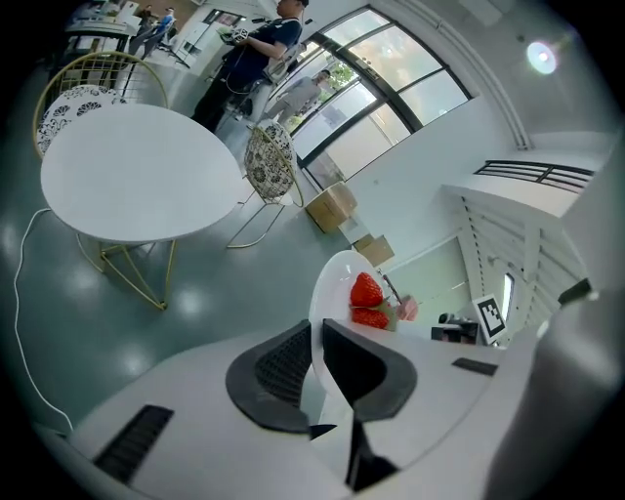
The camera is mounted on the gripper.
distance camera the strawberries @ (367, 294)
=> 0.13 metres.
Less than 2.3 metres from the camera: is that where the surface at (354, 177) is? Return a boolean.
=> False
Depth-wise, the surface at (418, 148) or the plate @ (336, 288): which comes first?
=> The plate @ (336, 288).
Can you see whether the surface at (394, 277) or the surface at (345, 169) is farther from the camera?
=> The surface at (394, 277).
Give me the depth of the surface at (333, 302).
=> 0.13 metres.
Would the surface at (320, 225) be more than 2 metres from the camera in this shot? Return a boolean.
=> True
